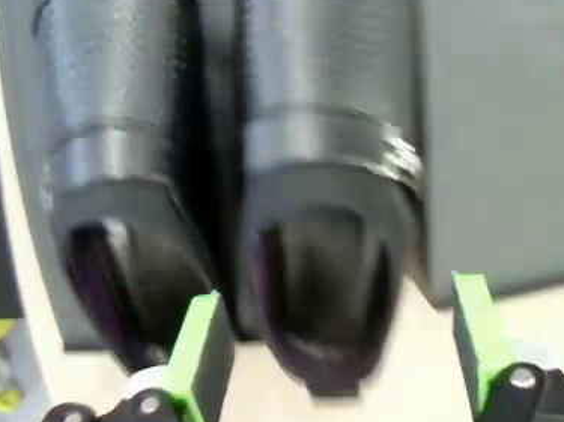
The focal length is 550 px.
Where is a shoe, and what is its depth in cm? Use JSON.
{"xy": [333, 165], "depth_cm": 20.4}
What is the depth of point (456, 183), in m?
0.31
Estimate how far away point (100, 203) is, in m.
0.20
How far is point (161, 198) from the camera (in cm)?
20.4
